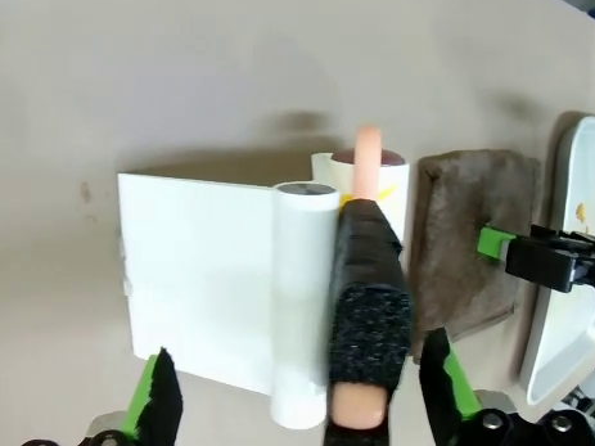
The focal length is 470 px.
does the point at (193,81) exceed 40 centimetres in distance from the camera
1: Yes 2: No
2
Tell me the distance from the camera to the point at (235,30).
1: 48.8 centimetres 2: 23.3 centimetres 3: 11.1 centimetres 4: 102.3 centimetres
2
Depth reading at the point at (188,172)?
1: 23.8 centimetres 2: 45.0 centimetres
1
Quick one: how much further out is the point at (361,43) than the point at (459,393)?
1: 17.5 centimetres 2: 10.2 centimetres 3: 30.2 centimetres
1
